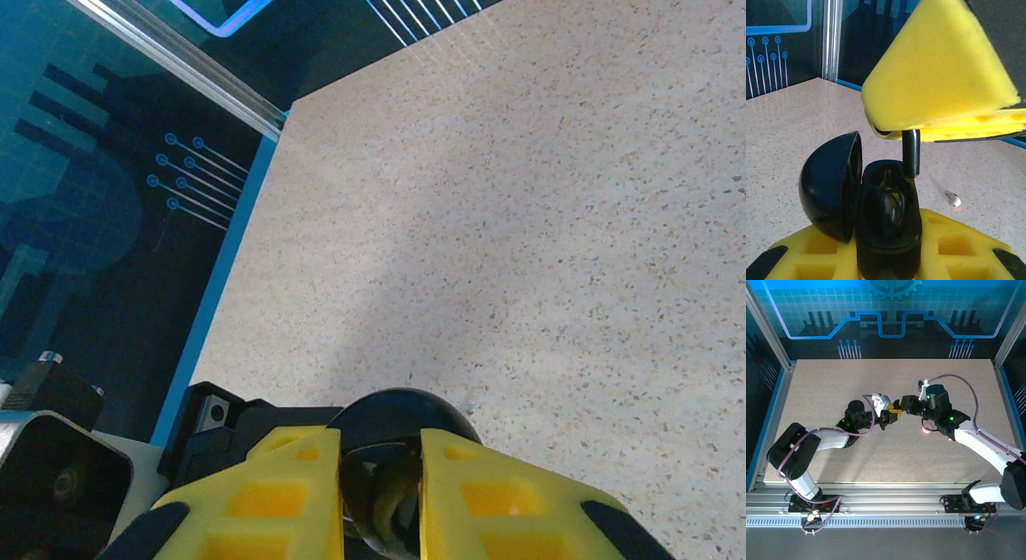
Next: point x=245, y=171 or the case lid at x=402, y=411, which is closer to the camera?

The case lid at x=402, y=411.

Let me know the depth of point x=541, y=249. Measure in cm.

34.0 centimeters.

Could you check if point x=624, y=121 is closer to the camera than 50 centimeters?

Yes.

